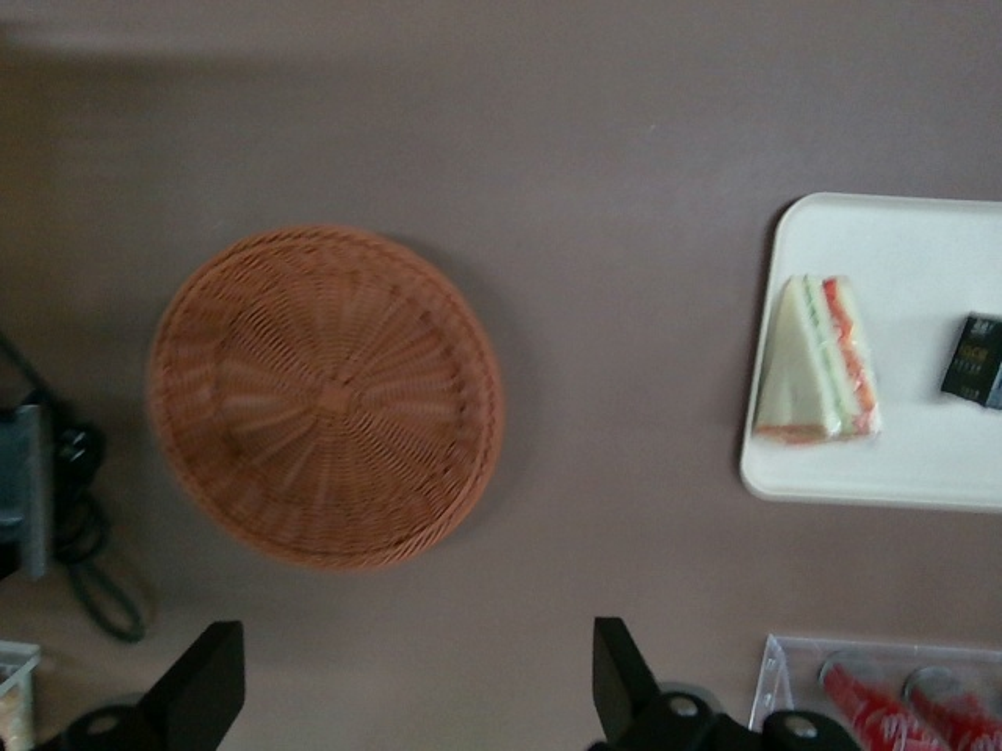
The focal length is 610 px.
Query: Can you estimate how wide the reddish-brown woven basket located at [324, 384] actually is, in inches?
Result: 11.3 in
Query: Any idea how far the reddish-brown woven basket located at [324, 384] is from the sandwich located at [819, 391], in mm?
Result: 411 mm
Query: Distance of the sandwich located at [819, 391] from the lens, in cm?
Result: 47.7 cm
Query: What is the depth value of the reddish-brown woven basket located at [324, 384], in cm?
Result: 53.5 cm
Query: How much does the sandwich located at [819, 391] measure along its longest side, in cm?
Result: 13.9 cm
